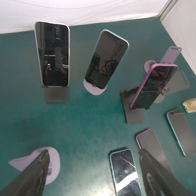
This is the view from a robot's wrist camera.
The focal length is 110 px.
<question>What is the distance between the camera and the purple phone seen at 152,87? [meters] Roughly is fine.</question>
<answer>0.29 meters</answer>
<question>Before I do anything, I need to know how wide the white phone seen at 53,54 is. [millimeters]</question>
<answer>72 millimeters</answer>
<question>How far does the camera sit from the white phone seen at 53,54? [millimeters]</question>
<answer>263 millimeters</answer>
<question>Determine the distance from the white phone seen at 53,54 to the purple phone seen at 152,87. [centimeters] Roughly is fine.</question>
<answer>26 centimeters</answer>
